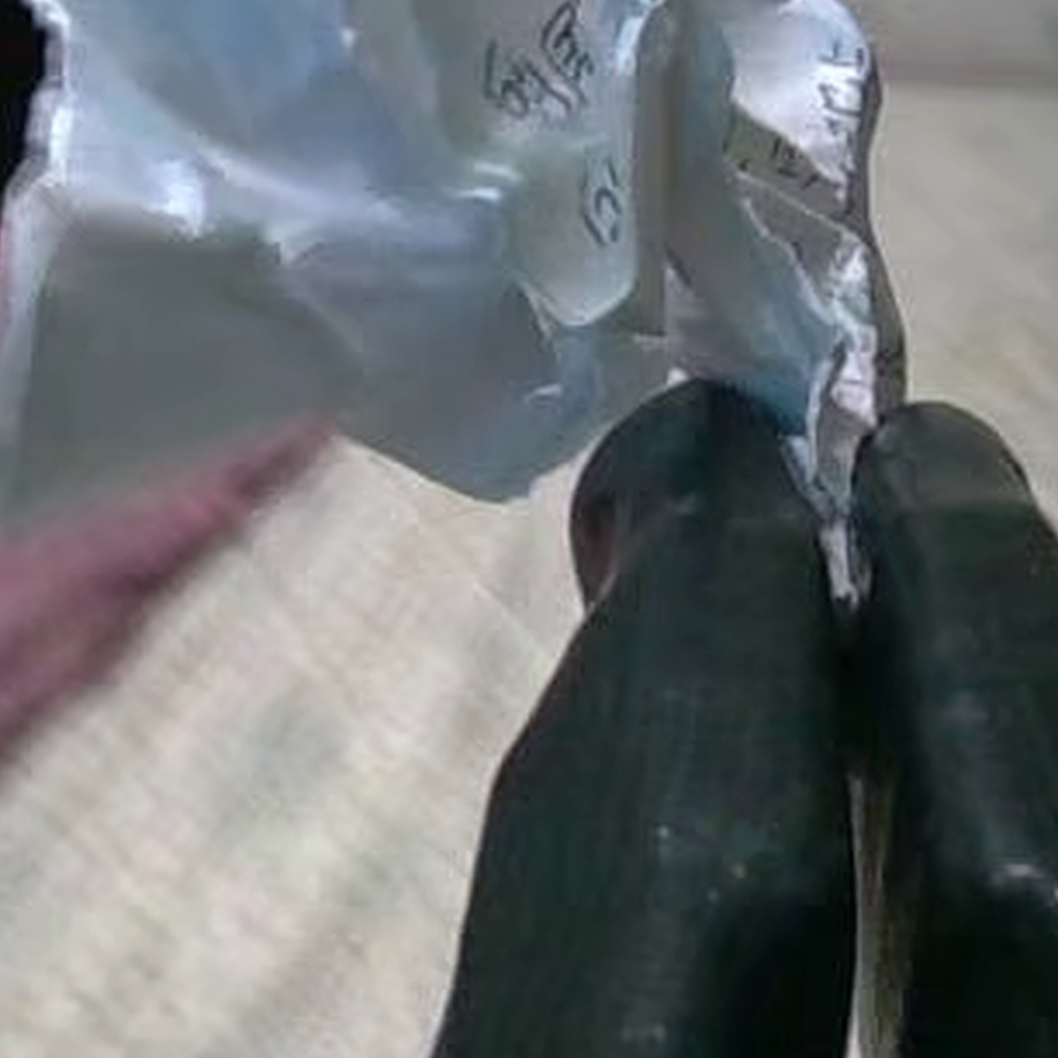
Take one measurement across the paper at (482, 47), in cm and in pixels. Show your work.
True size ≈ 6.0 cm
Edge pixels: (55, 50), (867, 46)
Size in the image = √((867 - 55)² + (50 - 46)²) = 812 px
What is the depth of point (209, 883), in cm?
58.0
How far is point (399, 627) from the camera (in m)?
0.711
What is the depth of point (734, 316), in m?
0.100
